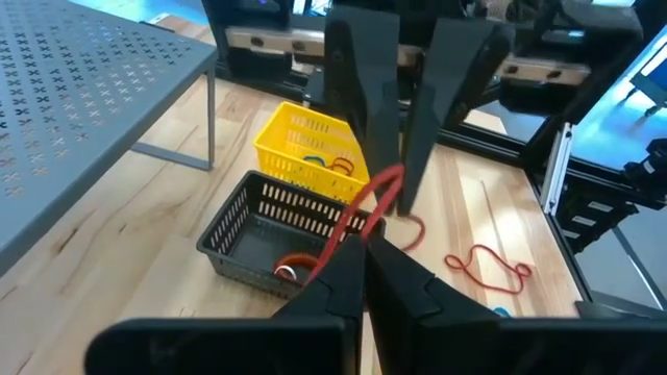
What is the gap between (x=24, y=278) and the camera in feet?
0.913

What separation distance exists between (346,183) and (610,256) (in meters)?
2.184

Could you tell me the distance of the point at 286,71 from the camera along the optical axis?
0.188 meters

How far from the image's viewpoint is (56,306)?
0.886 ft

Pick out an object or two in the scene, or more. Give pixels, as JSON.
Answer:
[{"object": "red rubber band", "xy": [359, 213]}]

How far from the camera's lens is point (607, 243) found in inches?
77.94

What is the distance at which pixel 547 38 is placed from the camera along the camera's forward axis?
15.1 centimetres

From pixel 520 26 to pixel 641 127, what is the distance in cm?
432.2

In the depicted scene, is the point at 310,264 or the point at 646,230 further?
the point at 646,230

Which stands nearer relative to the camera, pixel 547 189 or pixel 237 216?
pixel 237 216

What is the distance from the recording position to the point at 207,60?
310 millimetres

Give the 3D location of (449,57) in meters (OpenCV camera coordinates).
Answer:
(0.046, -0.053, 0.134)

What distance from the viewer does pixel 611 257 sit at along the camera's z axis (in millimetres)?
1894

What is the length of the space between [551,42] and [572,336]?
0.161 metres

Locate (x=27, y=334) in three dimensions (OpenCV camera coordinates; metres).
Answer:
(-0.232, 0.109, 0.252)

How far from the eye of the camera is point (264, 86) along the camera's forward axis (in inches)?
22.75

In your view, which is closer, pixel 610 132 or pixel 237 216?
pixel 237 216

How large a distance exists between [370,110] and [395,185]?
0.105 feet
